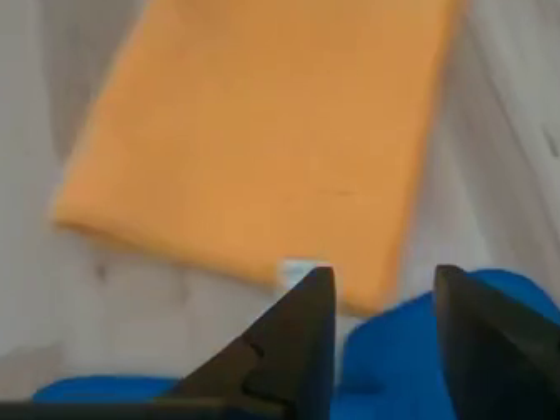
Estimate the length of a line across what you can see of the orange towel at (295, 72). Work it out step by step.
Real size: about 14.3 cm
Opposite edges: (131, 34), (434, 104)
Apparent size = sqrt((434 - 131)^2 + (104 - 34)^2) = 311 px
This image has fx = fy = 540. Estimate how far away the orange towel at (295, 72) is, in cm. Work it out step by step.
Depth = focal length * real size / apparent size = 540 * 14.3 / 311 = 24.8 cm
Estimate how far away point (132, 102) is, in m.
0.24
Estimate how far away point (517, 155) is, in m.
0.25
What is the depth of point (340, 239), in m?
0.22
